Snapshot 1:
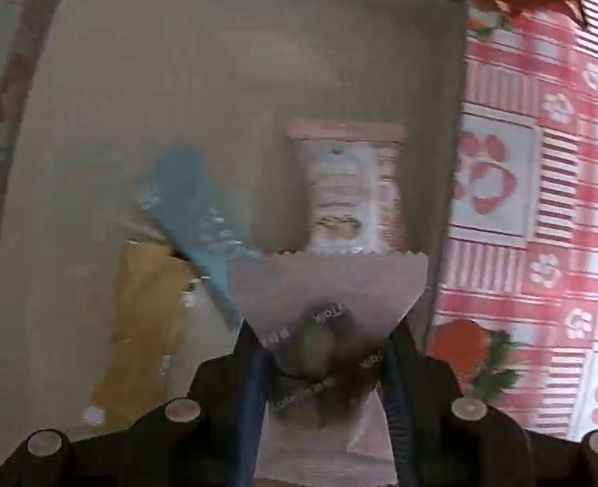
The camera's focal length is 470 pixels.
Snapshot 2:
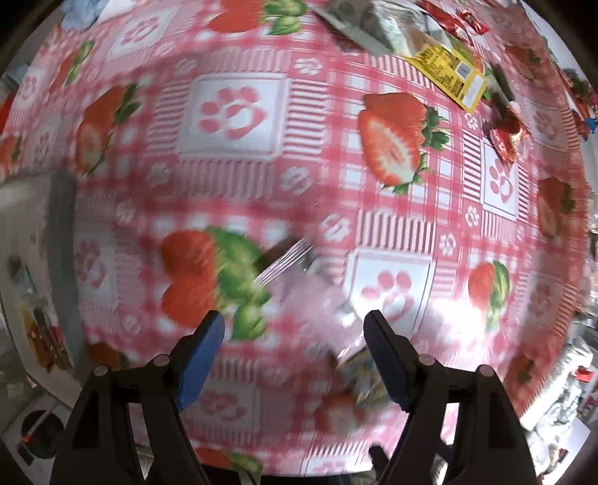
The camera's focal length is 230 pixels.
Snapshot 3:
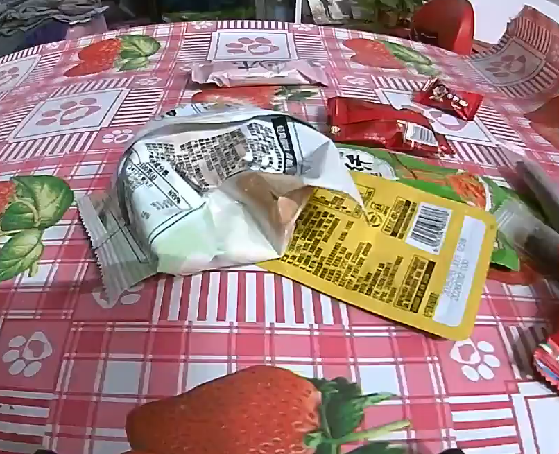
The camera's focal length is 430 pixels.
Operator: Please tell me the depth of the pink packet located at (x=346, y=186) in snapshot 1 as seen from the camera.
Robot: 21.3 cm
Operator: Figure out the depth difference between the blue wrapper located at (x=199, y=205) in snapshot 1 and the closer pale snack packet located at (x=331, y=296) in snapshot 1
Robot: 11.3 cm
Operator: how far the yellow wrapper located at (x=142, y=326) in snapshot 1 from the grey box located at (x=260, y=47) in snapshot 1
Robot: 15.6 cm
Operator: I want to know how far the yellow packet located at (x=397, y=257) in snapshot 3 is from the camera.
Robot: 15.1 cm
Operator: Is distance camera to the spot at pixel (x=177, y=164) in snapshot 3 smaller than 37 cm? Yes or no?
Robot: yes
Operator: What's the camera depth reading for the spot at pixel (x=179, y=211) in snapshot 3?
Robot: 14.3 cm
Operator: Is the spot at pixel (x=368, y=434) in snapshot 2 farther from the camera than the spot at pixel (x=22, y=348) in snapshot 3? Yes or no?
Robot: yes
